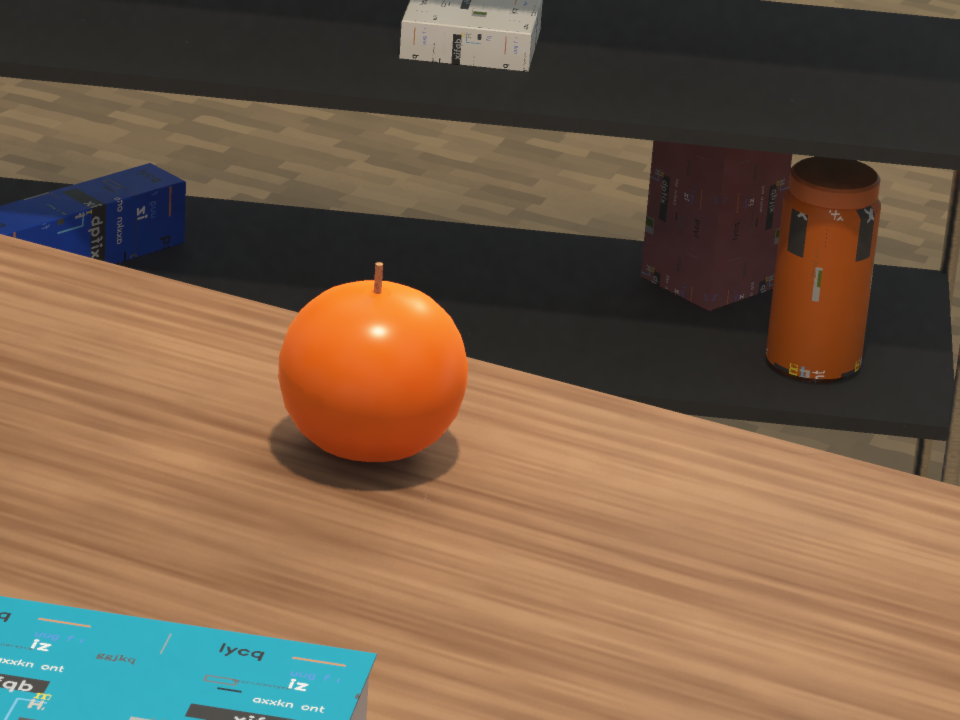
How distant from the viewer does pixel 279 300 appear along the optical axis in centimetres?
235.4

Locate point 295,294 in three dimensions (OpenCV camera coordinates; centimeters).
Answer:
(-12.6, -4.5, 236.4)

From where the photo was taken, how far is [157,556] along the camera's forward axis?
1069 mm

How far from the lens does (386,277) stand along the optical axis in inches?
94.42

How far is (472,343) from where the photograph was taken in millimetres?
2313

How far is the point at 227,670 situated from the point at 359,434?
6.84 inches

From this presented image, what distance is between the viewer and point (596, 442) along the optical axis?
3.794 feet

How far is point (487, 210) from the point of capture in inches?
137.08

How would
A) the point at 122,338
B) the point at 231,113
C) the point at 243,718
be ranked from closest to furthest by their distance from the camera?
the point at 243,718 < the point at 122,338 < the point at 231,113

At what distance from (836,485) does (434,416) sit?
0.14 metres

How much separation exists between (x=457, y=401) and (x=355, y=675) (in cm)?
18.8

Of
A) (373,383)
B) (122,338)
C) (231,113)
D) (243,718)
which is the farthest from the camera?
(231,113)

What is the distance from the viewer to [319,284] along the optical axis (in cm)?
238.1

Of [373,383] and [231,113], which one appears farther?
[231,113]

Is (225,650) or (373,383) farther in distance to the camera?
(373,383)

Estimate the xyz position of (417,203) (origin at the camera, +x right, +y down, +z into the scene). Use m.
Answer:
(-0.063, -0.158, 3.486)

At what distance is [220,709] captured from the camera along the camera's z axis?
92.9 cm

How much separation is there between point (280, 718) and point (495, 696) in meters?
0.10

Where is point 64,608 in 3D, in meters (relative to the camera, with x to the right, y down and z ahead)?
(-0.117, 0.070, 0.971)

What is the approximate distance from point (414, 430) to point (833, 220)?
115.8 cm

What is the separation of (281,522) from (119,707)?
17.5 cm

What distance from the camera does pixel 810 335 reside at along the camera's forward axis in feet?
7.46
